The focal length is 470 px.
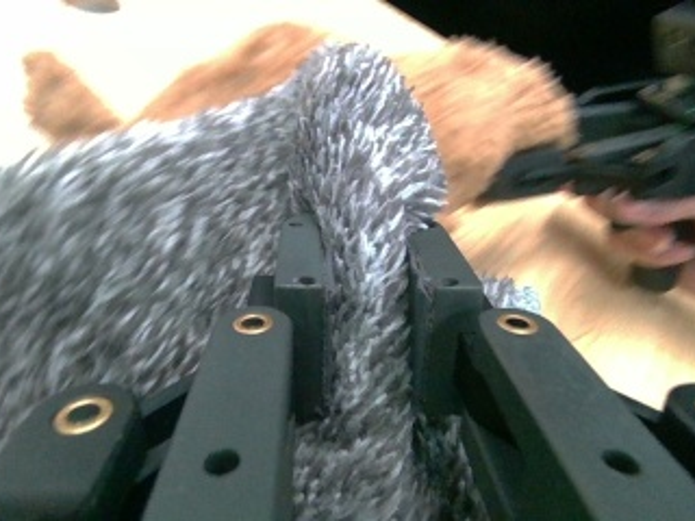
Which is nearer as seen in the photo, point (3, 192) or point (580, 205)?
point (3, 192)

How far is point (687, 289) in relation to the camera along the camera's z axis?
0.951 ft

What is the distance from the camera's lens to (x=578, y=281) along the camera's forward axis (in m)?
0.300

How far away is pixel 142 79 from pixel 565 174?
269mm

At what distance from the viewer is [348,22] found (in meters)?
0.437

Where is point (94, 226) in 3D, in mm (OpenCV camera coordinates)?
(-61, -8, 111)

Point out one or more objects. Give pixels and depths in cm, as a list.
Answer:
- bear [487,98]: 20.4 cm

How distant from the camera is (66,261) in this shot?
0.351 ft

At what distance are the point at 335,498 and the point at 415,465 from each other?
0.056 feet

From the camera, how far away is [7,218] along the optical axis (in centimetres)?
10.2

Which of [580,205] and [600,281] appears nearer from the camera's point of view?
[600,281]

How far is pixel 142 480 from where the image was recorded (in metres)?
0.059

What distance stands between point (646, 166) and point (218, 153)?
18.5 cm

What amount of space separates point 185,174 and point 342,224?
1.95 inches

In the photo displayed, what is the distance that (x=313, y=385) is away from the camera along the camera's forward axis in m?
0.087

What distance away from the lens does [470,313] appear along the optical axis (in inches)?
3.33

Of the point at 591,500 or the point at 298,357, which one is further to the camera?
the point at 298,357

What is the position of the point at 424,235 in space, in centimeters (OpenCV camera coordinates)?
(1.6, -0.5, 10.2)
